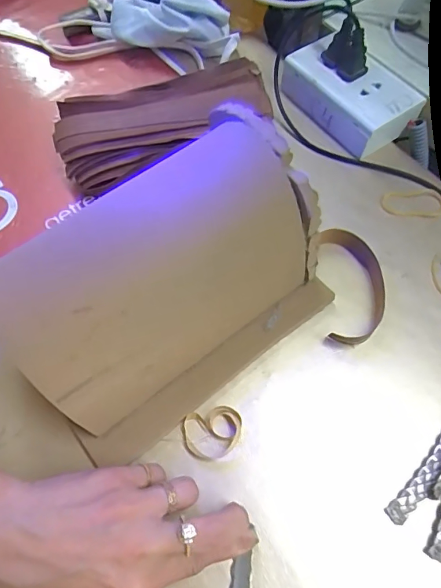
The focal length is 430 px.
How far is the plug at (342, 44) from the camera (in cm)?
38.2
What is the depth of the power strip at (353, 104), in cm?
40.9
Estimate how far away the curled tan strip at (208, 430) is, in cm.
28.8
